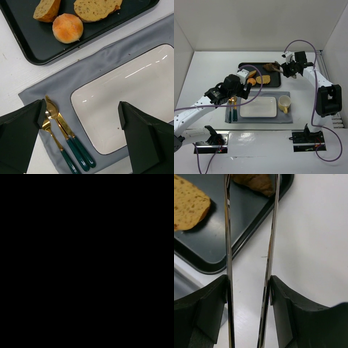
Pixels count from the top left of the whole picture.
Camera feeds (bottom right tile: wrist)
Measured from the camera, the surface at (330, 284) is 28cm away.
Of the surface at (286, 198) and the dark crusty bread located at (254, 183), the one sitting further away is the surface at (286, 198).
The photo places the surface at (339, 247) at a depth of 28cm.
A straight line from the dark crusty bread located at (254, 183) to the surface at (339, 247) would be 19cm long.
The distance from the camera to the surface at (300, 269) is 27cm.
Along the camera's viewing axis, the surface at (233, 237) is 26cm out.
The surface at (195, 313) appears at a camera distance of 7cm.
